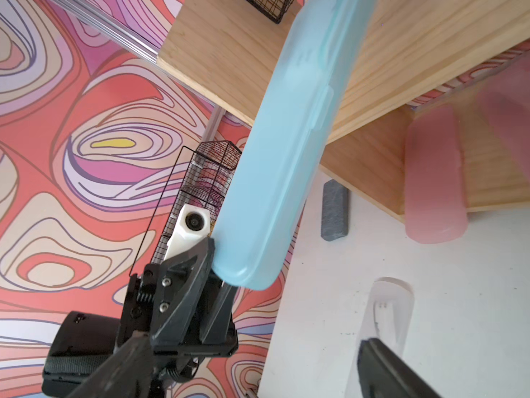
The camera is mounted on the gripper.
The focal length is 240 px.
Q: Tell me the gap between the fingertips and the pink case at <436, 221>. A rough figure will do.
A: 35 cm
